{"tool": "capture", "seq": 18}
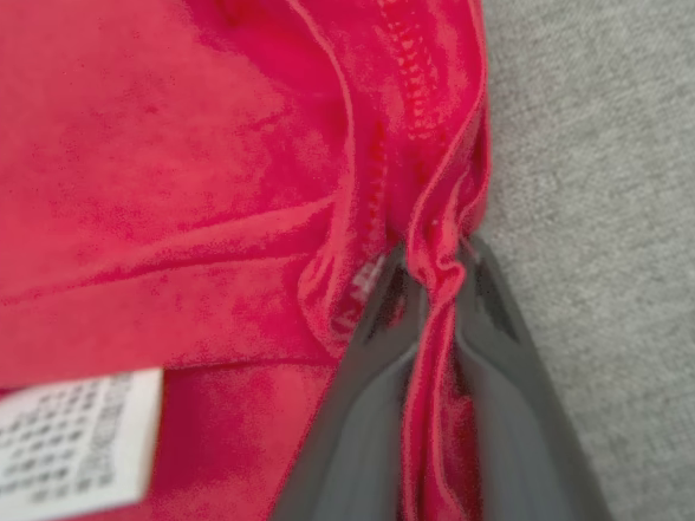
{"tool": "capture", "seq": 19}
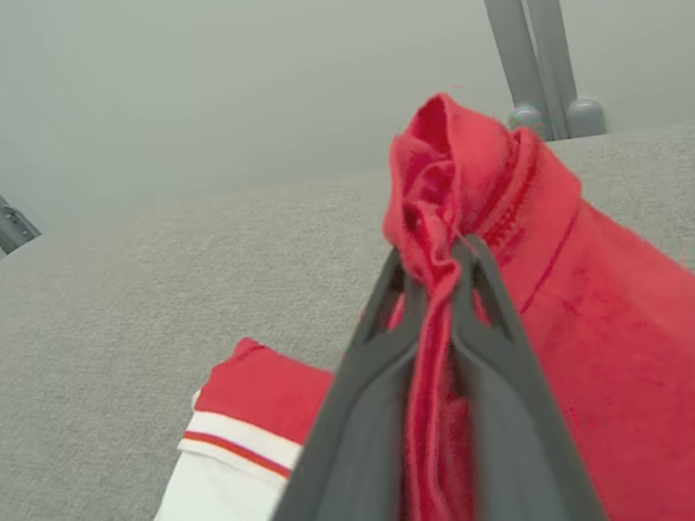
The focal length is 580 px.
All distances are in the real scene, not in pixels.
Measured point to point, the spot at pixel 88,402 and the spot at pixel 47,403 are 35 mm apart.
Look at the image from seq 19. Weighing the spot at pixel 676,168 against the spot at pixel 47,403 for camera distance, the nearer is the spot at pixel 676,168.
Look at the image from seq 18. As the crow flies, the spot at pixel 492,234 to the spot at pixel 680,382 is 35 mm.
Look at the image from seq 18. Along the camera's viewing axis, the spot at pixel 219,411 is 96 mm out.
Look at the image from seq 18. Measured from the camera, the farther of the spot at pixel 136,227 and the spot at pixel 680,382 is the spot at pixel 136,227.
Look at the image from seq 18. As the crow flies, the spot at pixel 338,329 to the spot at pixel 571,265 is 37 mm.
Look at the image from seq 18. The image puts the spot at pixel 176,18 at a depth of 110 mm.
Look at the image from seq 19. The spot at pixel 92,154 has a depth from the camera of 1006 mm.
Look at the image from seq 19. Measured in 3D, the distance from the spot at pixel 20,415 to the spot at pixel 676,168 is 415 mm.
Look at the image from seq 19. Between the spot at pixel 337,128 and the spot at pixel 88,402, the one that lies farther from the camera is the spot at pixel 337,128.
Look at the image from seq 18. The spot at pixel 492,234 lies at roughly 93 mm from the camera.
